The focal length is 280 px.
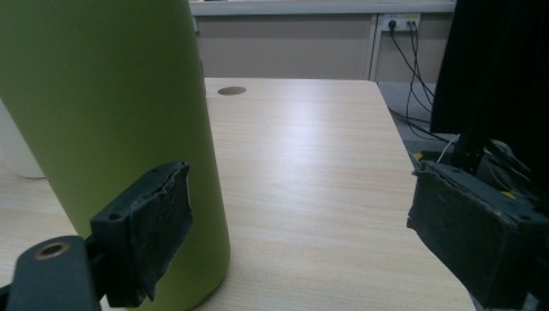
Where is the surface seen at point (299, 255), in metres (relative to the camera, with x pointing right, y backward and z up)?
(0.017, -0.184, -0.066)

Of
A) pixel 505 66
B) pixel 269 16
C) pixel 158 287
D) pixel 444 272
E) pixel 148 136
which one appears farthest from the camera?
pixel 269 16

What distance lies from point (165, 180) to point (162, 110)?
0.038 metres

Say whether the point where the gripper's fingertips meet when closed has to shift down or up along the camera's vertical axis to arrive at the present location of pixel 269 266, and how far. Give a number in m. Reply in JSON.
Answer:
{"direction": "down", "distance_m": 0.064}

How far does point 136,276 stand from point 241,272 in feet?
0.391

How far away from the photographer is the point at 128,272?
0.208ft

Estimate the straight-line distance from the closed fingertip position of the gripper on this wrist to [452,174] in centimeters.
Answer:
5.3

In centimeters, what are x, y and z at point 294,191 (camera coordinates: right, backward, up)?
(1.8, -24.5, -3.1)

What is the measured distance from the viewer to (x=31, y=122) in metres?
0.099

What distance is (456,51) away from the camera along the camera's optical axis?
1201mm

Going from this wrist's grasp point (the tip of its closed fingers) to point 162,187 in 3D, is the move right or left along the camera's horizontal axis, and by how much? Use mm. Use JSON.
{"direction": "left", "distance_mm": 39}

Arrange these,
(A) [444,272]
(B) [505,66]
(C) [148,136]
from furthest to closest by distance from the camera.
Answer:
(B) [505,66], (A) [444,272], (C) [148,136]

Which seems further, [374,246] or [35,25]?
[374,246]

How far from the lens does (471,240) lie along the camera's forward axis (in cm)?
7.0

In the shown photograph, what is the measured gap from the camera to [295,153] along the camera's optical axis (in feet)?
0.988

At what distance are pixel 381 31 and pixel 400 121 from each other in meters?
0.571

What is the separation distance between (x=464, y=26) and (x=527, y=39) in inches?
8.54

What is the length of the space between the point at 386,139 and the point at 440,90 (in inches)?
47.37

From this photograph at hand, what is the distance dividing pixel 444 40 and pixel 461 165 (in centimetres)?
63.6

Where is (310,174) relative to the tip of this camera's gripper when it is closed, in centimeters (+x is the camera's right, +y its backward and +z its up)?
(2.5, -15.4, -1.1)

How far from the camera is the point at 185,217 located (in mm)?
91

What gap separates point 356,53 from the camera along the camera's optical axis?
1524 mm

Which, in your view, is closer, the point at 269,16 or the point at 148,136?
the point at 148,136

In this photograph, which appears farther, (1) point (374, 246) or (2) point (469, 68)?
(2) point (469, 68)

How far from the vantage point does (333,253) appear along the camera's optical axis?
0.609 feet

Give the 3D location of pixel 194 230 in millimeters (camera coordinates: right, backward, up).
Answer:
(-38, -136, -36)

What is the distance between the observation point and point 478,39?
44.89 inches
